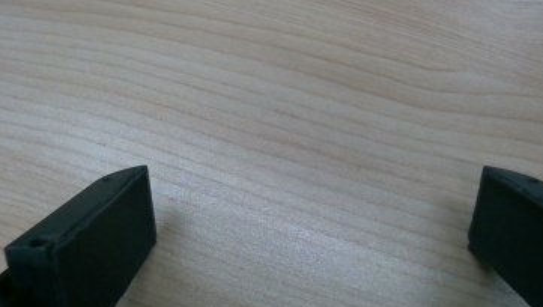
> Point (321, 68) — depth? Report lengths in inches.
That's 4.9 inches.
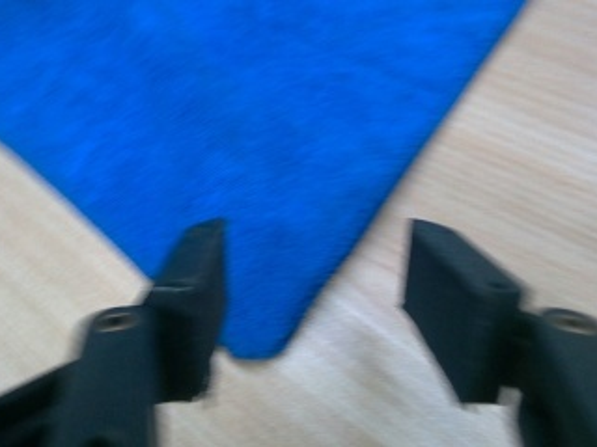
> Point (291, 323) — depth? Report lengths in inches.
That's 5.8 inches.
